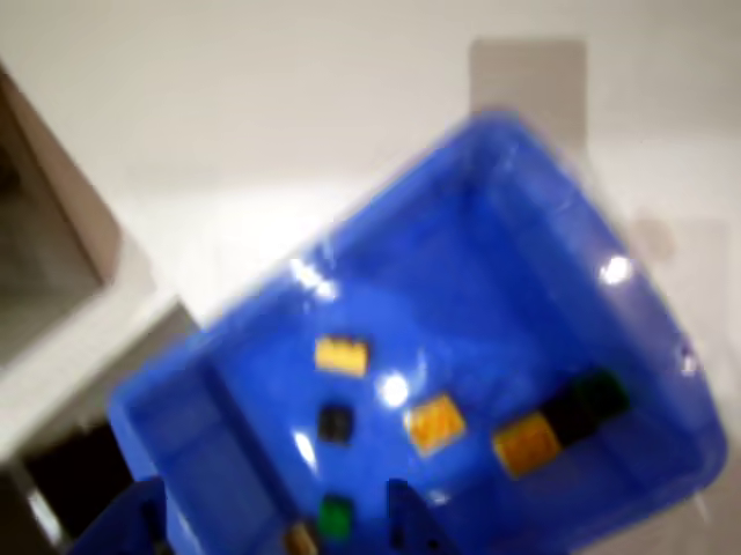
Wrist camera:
Relative to the blue bin seen at column 488, row 286, where is the smeared orange block seen at column 526, row 445 along the camera's left/right, up/down and forward/back axes?
Options: right: 1.7cm / up: 8.1cm / back: 0.9cm | right: 1.7cm / down: 8.1cm / back: 0.9cm
right: 1.7cm / down: 8.1cm / back: 0.9cm
Is the smeared orange block seen at column 526, row 445 wider than 7.3cm across?
Options: Yes | No
No
